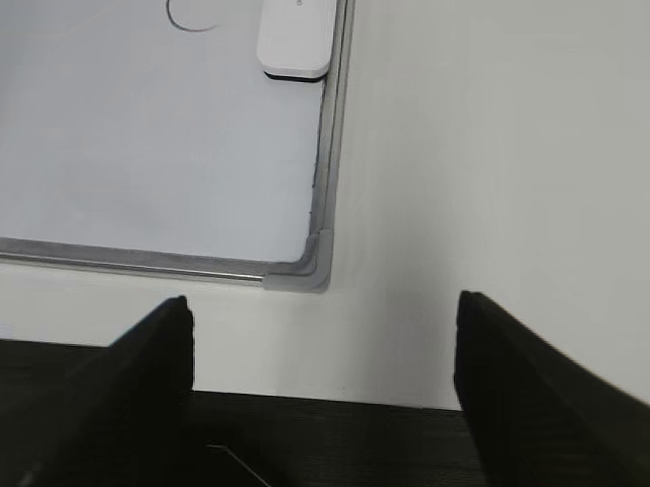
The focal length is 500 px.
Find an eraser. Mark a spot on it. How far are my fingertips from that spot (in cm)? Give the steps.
Where the fingertips would meet: at (322, 329), depth: about 12.1 cm
Eraser: at (297, 35), depth: about 42.0 cm
Forward = object depth - fingertip depth = 42.0 - 12.1 = 29.9 cm
Right of the fingertips: about -2.4 cm
Down from the fingertips: about -18.5 cm
Straight-line distance = sqrt(forward^2 + right^2 + down^2) = sqrt(29.9^2 + (-2.4)^2 + (-18.5)^2) = 35.2 cm
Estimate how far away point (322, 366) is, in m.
0.352
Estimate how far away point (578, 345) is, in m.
0.358
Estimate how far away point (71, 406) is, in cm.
7.4
